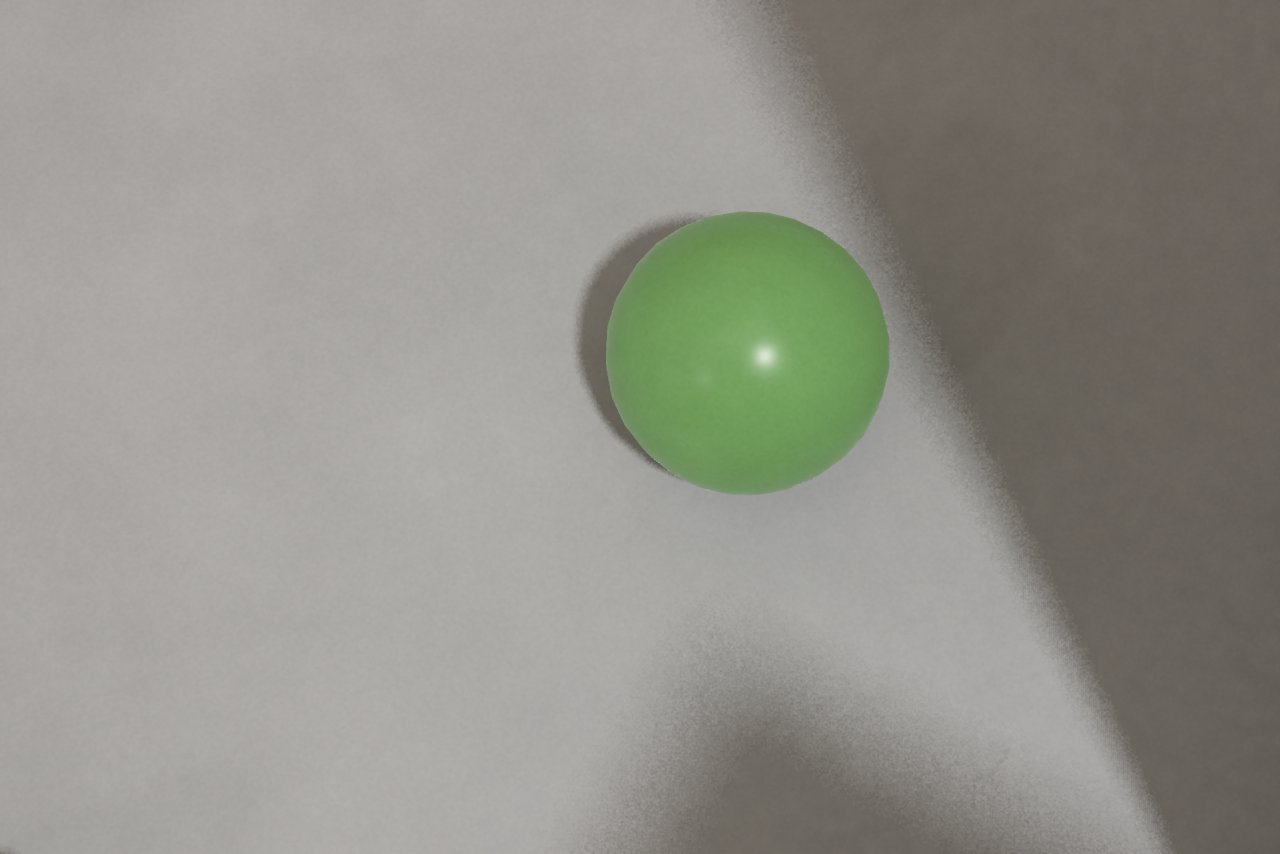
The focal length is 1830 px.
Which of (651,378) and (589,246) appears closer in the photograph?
(651,378)

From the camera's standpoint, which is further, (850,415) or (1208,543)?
(1208,543)

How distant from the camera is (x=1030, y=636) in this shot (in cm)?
26.4

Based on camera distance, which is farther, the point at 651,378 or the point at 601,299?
the point at 601,299

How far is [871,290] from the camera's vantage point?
251 mm

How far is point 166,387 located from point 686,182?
86mm

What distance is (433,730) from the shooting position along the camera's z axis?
10.17 inches

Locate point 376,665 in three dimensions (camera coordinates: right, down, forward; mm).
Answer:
(-38, 34, 262)

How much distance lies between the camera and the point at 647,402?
245 millimetres

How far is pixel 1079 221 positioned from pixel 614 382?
8.5 centimetres

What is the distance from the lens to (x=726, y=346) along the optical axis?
9.37 inches

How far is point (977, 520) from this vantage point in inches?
10.62

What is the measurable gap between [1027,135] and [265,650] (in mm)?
143

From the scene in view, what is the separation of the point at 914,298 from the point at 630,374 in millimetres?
58

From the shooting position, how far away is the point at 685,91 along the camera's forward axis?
0.969ft

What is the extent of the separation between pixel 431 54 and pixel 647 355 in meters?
0.082

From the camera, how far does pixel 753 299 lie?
9.39 inches

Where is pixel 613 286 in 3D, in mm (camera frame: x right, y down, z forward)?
(-4, -22, 283)

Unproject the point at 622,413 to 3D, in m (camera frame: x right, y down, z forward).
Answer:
(-0.002, -0.002, 0.254)

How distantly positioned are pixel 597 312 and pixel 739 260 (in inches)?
1.77

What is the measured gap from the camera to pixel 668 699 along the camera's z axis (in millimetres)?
260
